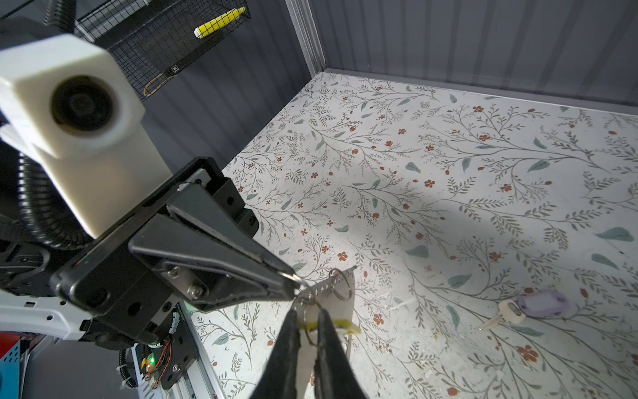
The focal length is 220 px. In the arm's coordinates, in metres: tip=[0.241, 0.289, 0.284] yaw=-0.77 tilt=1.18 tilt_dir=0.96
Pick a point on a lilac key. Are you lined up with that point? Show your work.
Lilac key: pixel (543, 304)
Spot straight below the gripper: (310, 323)
Gap right in the picture ≈ 0.202 m
Gap up in the picture ≈ 0.058 m
Picture right, in the arm's axes = (cos(yaw), sin(yaw)) = (cos(-0.77), sin(-0.77)) = (0.718, -0.696)
Picture up, in the arm's axes = (-sin(yaw), cos(yaw)) = (0.696, 0.718)
Move = gap right × picture right + gap up × picture up = 0.202 × (0.718, -0.696) + 0.058 × (0.696, 0.718) = (0.185, -0.099) m
Goal = tip + move = (0.241, 0.289) + (0.185, -0.099) = (0.426, 0.190) m
Distance to move = √(0.185² + (-0.099)²) = 0.210 m
Lined up (within 0.02 m)? 0.210 ≥ 0.02, so no
